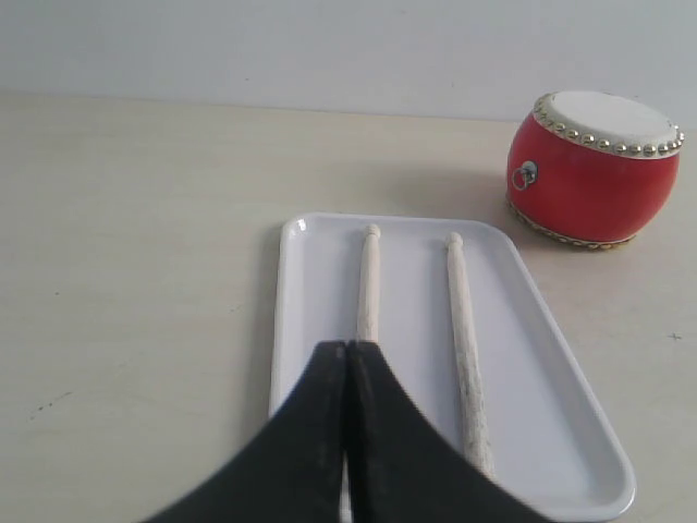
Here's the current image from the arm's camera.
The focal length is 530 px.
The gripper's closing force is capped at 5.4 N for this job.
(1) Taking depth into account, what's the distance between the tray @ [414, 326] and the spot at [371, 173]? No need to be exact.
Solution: A straight line from the tray @ [414, 326] to the spot at [371, 173] would be 0.22 meters long.
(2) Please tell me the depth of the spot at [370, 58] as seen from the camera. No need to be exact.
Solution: The camera is separated from the spot at [370, 58] by 0.64 meters.
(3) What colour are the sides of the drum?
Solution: Bright red
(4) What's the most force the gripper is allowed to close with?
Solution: The gripper may close with at most 5.4 N of force.
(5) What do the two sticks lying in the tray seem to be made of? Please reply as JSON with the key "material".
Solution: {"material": "wood"}
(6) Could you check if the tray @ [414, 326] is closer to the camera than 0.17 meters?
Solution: No.
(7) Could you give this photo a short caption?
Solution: Small red drum beside a tray with two sticks
